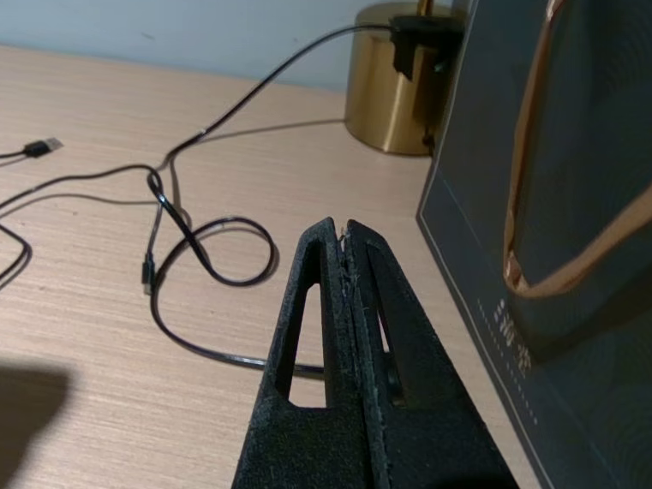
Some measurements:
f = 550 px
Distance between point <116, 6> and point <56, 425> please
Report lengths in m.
0.483 m
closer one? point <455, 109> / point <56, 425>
point <56, 425>
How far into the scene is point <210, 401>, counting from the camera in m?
0.308 m
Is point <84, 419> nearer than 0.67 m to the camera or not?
yes
